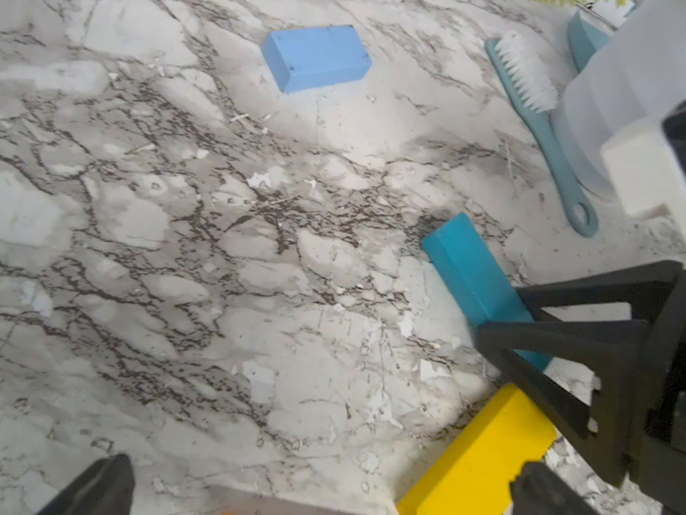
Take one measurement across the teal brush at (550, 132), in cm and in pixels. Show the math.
True size ≈ 15.6 cm
Edge pixels: (503, 35), (597, 228)
Apparent size = √((597 - 503)² + (228 - 35)²) = 215 px
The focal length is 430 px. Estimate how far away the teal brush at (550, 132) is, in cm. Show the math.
Depth = focal length · true size / apparent size = 430 · 15.6 / 215 = 31.2 cm
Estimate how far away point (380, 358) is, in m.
0.21
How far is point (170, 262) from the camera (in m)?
0.18
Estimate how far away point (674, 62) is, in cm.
25.1
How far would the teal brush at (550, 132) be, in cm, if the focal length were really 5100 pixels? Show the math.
Depth = focal length · true size / apparent size = 5100 · 15.6 / 215 = 370.0 cm
